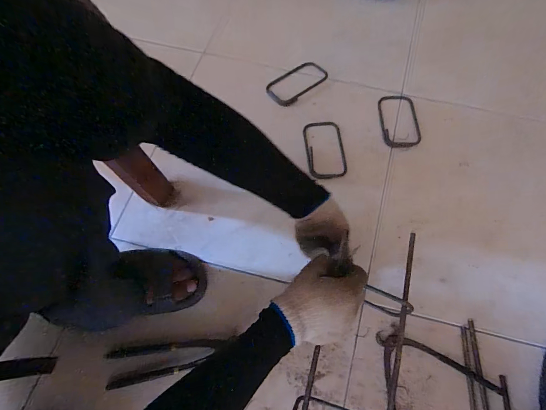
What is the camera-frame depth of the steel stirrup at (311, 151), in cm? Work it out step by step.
Edges: (320, 121), (330, 179)
Physical size across the view ≈ 12.6 cm
Size in the image = √((330 − 320)² + (179 − 121)²) = 59 px
Focal length ≈ 290 px
Distance = focal length × physical size / size in the image = 290 × 12.6 / 59 = 61.9 cm
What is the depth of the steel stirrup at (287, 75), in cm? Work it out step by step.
Edges: (272, 99), (319, 65)
Physical size across the view ≈ 13.9 cm
Size in the image = √((319 − 272)² + (99 − 65)²) = 58 px
Distance = focal length × physical size / size in the image = 290 × 13.9 / 58 = 69.5 cm
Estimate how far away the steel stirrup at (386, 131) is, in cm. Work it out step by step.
Edges: (399, 95), (399, 148)
Physical size across the view ≈ 12.1 cm
Size in the image = 148 − 95 = 53 px
Distance = focal length × physical size / size in the image = 290 × 12.1 / 53 = 66.2 cm
